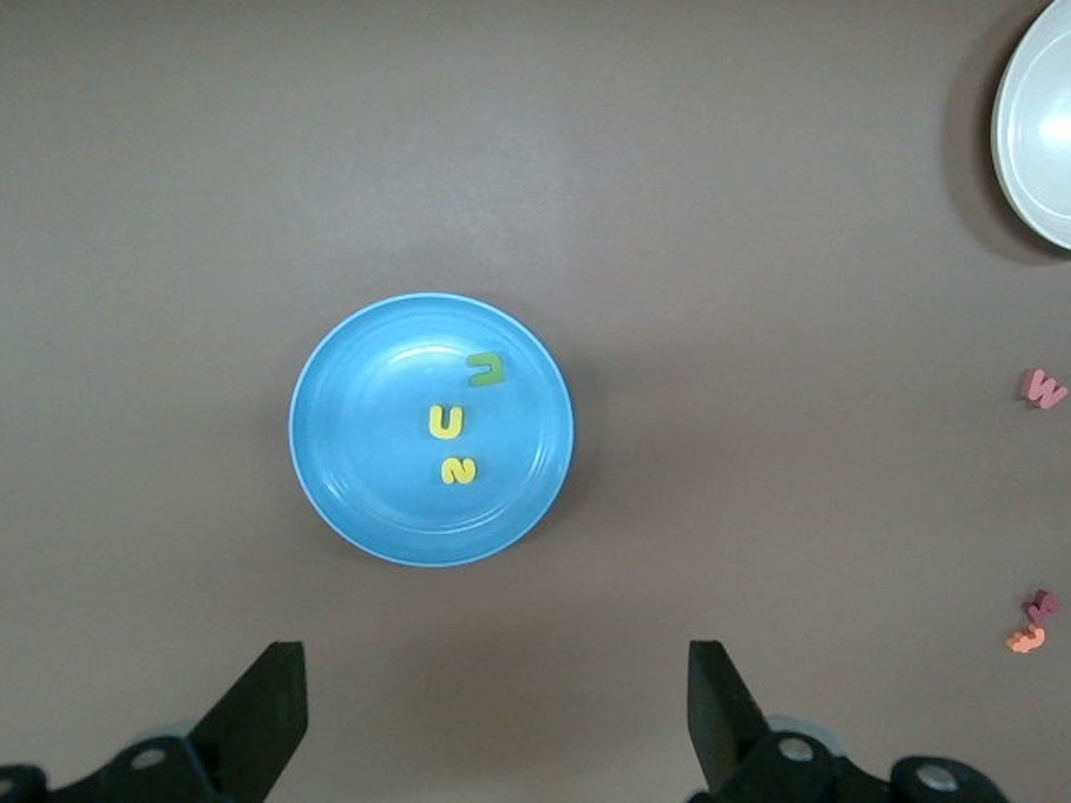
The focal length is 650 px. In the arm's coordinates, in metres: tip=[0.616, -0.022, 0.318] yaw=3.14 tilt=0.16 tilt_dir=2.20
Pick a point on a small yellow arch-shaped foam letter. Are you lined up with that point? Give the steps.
Small yellow arch-shaped foam letter: pixel (452, 430)
Going straight down, the gripper lands at: (485, 402)
Offset right in the image ≈ -0.025 m
Offset up in the image ≈ -0.019 m
Image right, in the arm's axes = (cos(yaw), sin(yaw)) = (cos(3.14), sin(3.14)) = (-1.000, 0.002)
Image up, in the arm's axes = (-sin(yaw), cos(yaw)) = (-0.002, -1.000)
Move = offset right · image right + offset up · image up = -0.025 · (-1.000, 0.002) + (-0.019) · (-0.002, -1.000) = (0.025, 0.019) m
Goal = tip + move = (0.616, -0.022) + (0.025, 0.019) = (0.641, -0.003) m
Length of the move = √(0.025² + 0.019²) = 0.031 m
Lined up (within 0.02 m)? 0.031 ≥ 0.02, so no
